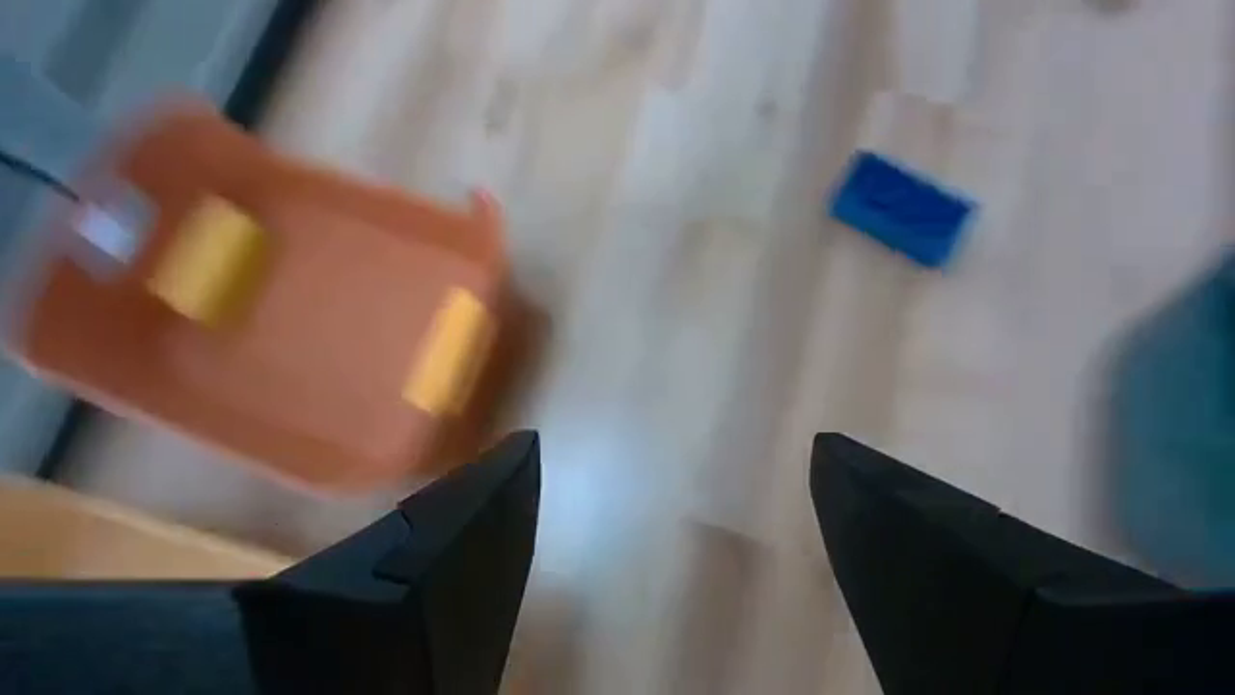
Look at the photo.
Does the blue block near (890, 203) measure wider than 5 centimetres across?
no
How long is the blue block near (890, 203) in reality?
6 centimetres
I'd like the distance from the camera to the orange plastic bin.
34 centimetres
